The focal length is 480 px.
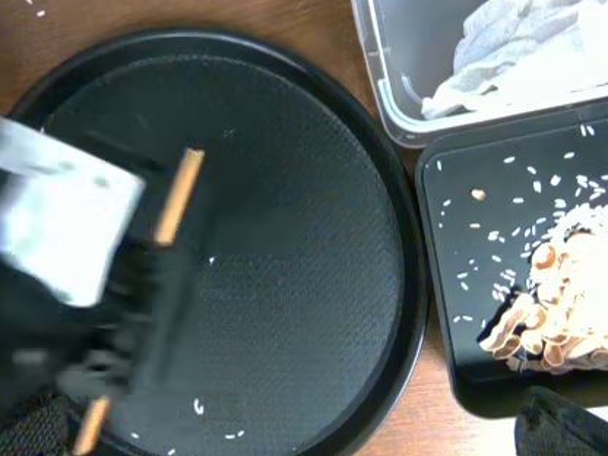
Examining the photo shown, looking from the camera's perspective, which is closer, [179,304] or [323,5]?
[323,5]

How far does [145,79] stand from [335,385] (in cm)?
27.3

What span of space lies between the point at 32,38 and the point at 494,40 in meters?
0.345

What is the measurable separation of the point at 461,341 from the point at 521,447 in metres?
0.263

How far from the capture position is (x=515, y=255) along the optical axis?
33.4 centimetres

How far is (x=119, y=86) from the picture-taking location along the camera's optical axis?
36.0 cm

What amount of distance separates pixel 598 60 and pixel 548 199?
93 millimetres

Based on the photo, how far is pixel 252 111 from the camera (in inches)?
13.69

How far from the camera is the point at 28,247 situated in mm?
204

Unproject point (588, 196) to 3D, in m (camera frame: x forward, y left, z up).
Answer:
(0.324, -0.191, 0.021)

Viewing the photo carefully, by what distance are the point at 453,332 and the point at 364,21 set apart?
228mm

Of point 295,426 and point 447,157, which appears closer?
point 447,157

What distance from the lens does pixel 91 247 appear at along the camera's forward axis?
8.27 inches

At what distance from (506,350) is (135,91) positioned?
1.093 feet

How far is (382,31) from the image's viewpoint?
330mm

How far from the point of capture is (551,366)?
0.333m

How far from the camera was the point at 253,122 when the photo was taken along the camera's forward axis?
34.8 centimetres

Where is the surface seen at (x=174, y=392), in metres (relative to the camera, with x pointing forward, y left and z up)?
(0.379, 0.105, -0.134)

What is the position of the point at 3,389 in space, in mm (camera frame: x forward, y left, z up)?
(171, 112, -60)

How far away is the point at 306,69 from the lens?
0.326m
